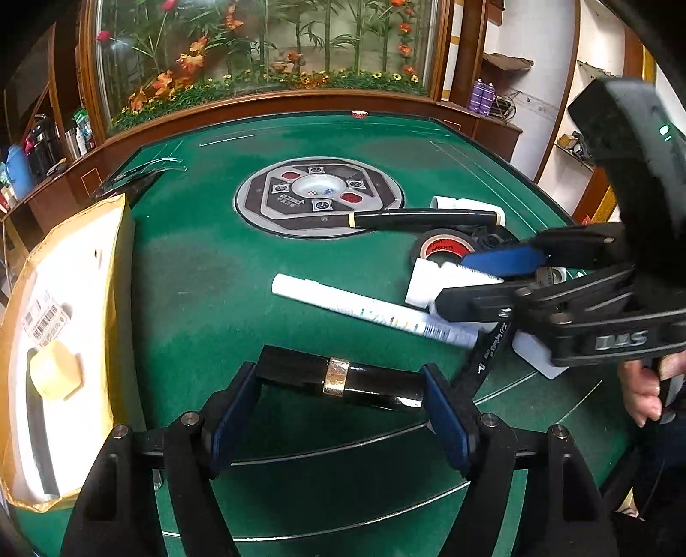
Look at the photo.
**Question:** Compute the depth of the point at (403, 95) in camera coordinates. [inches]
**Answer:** 40.9in

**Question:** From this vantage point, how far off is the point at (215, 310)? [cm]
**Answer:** 17.2cm

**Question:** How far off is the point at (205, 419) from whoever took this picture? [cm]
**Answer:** 7.2cm

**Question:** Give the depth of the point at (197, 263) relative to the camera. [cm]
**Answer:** 20.1cm

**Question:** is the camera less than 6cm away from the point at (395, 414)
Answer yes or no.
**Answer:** No

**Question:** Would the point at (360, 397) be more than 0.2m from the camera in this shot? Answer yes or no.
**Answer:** No

